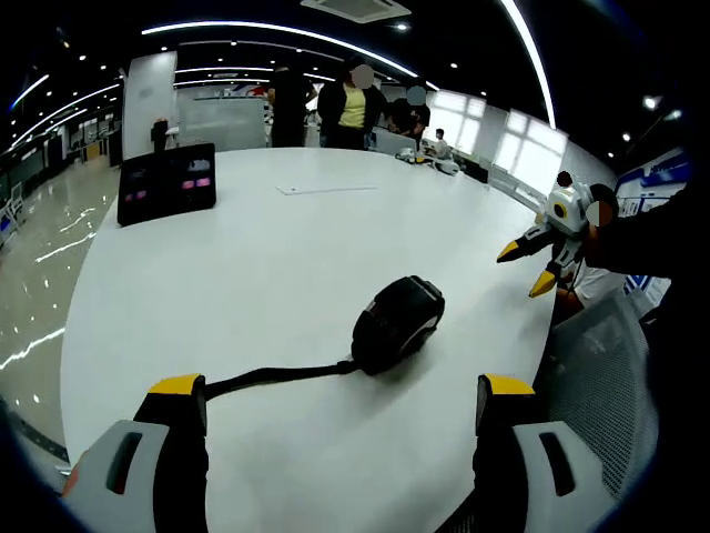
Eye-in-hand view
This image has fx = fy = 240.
Q1. What's the distance to the surface at (473, 399) from the camera position?
1) 9.5 cm
2) 2.1 cm
3) 4.4 cm
4) 20.1 cm
A1. 4

Q2. I'd like the distance from the camera to the surface at (330, 335).
1) 24.0 cm
2) 13.5 cm
A2. 1

Q3. Check if the surface at (302, 202) is closer to camera than the surface at (449, 370).
1) Yes
2) No
A3. 2

Q4. I wonder if the surface at (320, 74) is further away from the camera than the surface at (224, 443).
1) No
2) Yes
A4. 2

Q5. In this picture, how far from the camera is the surface at (464, 420)?
1) 9.2 cm
2) 18.1 cm
A5. 2

Q6. Distance between the surface at (320, 74) and the surface at (464, 420) please
1) 1010.1 cm
2) 443.6 cm
3) 669.4 cm
4) 293.9 cm
A6. 3

